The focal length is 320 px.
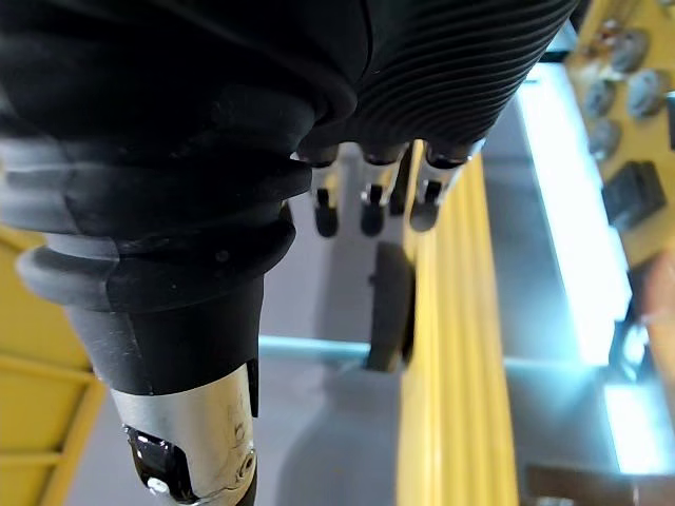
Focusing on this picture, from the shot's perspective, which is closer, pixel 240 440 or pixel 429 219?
pixel 240 440

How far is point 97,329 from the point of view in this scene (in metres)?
0.06

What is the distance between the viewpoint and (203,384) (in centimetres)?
6.8

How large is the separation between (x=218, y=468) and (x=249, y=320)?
0.04m

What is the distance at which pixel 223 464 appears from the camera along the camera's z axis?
77 mm

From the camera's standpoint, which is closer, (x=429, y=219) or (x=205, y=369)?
(x=205, y=369)

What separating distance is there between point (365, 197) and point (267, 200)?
95 millimetres

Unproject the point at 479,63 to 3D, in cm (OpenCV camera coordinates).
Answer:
(3.0, -4.1, 6.5)

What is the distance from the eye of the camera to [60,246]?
0.05m

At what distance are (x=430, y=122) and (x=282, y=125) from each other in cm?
4.6

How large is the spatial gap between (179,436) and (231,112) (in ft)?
0.22

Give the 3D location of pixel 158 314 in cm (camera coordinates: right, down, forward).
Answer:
(-3.1, 0.9, 5.7)

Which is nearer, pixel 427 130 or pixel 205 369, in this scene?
pixel 205 369

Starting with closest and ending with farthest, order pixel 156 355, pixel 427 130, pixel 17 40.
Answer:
pixel 17 40, pixel 156 355, pixel 427 130

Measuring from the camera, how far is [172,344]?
61mm

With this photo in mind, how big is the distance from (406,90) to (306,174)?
0.03m

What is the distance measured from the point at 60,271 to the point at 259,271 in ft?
0.10

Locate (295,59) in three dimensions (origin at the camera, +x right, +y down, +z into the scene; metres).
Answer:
(-0.006, -0.035, 0.053)

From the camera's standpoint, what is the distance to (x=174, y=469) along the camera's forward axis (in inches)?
2.77

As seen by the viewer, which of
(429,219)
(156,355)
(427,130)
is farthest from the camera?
(429,219)

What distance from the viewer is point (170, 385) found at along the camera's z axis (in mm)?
66

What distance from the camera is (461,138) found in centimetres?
9.0

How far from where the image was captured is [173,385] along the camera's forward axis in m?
0.07
